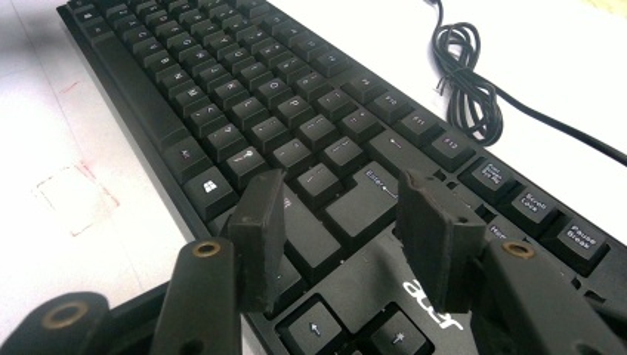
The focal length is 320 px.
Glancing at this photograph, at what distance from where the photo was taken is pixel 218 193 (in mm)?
136

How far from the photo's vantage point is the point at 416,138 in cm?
15.2

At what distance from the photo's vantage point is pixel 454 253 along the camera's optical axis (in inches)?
2.80

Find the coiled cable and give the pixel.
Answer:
[465,82]

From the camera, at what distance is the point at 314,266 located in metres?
0.117

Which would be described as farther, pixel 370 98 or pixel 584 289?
pixel 370 98

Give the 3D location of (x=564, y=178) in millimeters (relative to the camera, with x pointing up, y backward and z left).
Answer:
(-1, -165, -130)

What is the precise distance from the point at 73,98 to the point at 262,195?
19.1 cm

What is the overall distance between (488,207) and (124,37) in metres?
0.236

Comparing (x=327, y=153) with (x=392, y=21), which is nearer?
(x=327, y=153)

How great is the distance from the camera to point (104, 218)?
151mm

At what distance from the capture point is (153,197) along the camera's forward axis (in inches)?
6.23

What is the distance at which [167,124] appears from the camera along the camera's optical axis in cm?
16.2

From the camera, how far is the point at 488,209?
0.129 metres

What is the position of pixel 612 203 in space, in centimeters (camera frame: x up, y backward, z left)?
(-1.3, -15.7, -14.7)

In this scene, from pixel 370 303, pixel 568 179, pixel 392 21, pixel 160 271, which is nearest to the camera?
pixel 370 303

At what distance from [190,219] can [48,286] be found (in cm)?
6.5

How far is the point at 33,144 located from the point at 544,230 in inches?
10.13

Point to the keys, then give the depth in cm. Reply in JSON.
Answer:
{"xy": [224, 82], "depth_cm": 18.1}
